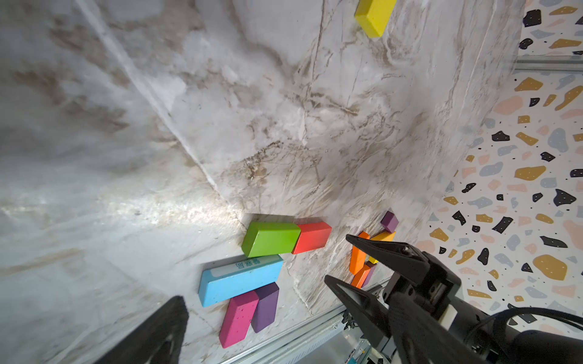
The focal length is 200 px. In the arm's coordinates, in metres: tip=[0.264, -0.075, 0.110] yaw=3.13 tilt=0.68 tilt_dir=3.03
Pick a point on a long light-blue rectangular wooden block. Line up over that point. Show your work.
Long light-blue rectangular wooden block: at (239, 280)
Where the gripper would land: (209, 205)
Gap right in the image ≈ 0.009 m
Gap up in the image ≈ -0.079 m
Image right, in the arm's axes = (cos(yaw), sin(yaw)) = (cos(3.13), sin(3.13)) = (-1.000, 0.012)
Image up, in the arm's axes = (-sin(yaw), cos(yaw)) = (-0.012, -1.000)
Move = gap right × image right + gap up × image up = 0.009 × (-1.000, 0.012) + (-0.079) × (-0.012, -1.000) = (-0.008, 0.079) m
Goal = tip + move = (0.264, -0.075) + (-0.008, 0.079) = (0.256, 0.004) m
Length of the move = √((-0.008)² + 0.079²) = 0.079 m
Lined up already (within 0.02 m)? 0.079 ≥ 0.02, so no
